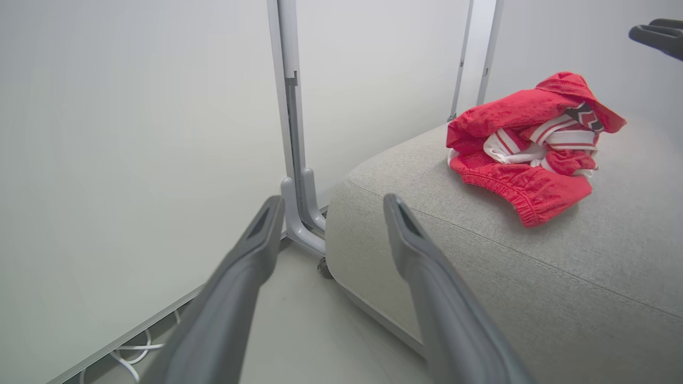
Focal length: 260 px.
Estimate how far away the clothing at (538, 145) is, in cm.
32.8
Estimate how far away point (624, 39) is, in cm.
86.0
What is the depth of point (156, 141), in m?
0.442
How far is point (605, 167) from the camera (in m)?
0.409
